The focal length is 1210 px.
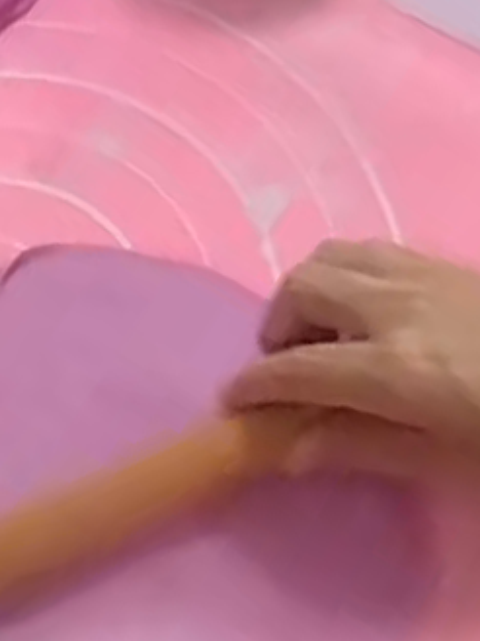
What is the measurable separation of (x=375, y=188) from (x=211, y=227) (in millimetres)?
67

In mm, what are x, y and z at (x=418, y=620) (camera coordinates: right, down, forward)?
(61, 102, 417)

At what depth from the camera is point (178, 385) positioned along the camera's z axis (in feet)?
1.504

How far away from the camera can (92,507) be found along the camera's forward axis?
1.416 ft

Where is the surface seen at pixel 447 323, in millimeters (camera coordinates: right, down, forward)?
(66, 1, 380)

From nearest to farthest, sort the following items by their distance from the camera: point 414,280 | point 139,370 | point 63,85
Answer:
point 414,280 → point 139,370 → point 63,85

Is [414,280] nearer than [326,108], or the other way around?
[414,280]

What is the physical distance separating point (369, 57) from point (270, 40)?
0.144ft

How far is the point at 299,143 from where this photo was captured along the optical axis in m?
0.487

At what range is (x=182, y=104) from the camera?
50.4 centimetres

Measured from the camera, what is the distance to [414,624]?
1.368 feet

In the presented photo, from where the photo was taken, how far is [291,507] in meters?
0.430

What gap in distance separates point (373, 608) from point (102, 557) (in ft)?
0.309

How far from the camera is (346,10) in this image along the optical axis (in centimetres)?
50.1

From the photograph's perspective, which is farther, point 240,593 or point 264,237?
point 264,237

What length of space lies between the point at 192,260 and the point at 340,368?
112 millimetres

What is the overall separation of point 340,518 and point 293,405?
0.162 ft

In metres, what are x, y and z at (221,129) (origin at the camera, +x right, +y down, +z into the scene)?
(-0.008, -0.079, 0.497)

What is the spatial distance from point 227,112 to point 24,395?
0.140m

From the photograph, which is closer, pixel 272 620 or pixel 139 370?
pixel 272 620

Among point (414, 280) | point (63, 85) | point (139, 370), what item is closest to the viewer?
point (414, 280)

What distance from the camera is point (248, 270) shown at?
0.471 meters

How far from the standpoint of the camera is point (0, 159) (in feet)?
1.649
